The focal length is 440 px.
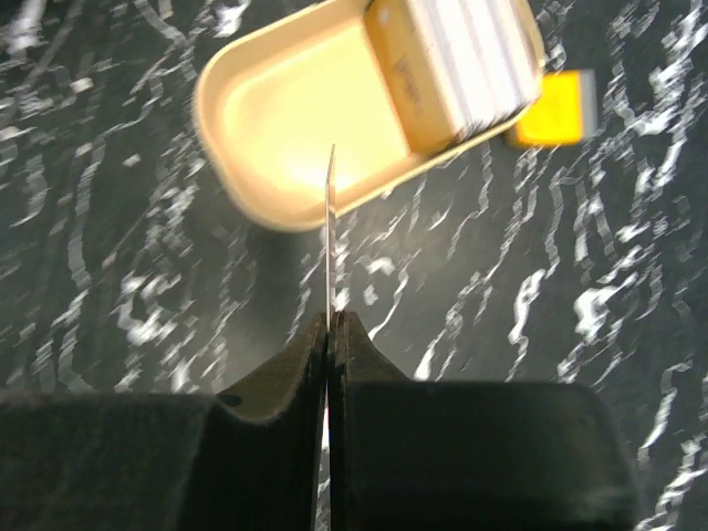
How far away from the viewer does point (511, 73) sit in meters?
0.225

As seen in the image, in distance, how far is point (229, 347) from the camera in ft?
0.909

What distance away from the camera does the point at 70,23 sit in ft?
0.798

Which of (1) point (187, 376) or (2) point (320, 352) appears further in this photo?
(1) point (187, 376)

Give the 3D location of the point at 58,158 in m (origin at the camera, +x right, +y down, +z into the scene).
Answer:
(-0.172, -0.064, 0.250)

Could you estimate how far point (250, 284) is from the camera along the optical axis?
0.275 m

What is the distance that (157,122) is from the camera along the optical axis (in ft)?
0.839

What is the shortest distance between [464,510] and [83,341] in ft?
0.958

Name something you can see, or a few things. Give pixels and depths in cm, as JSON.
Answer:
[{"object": "tray", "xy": [276, 121], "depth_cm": 26.2}, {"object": "small yellow block", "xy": [553, 107], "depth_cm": 27.1}]

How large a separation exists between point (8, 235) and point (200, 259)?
10.9 centimetres

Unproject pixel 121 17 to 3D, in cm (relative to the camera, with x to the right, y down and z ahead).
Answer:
(-13.4, -14.5, 24.7)

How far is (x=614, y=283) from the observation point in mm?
315

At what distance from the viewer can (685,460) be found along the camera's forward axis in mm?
343

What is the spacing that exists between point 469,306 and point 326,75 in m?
0.176

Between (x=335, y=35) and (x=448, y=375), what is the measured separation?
231mm

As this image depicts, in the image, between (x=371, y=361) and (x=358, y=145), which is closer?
(x=371, y=361)

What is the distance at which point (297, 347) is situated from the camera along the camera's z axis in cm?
10.5

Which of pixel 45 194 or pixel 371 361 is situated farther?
pixel 45 194
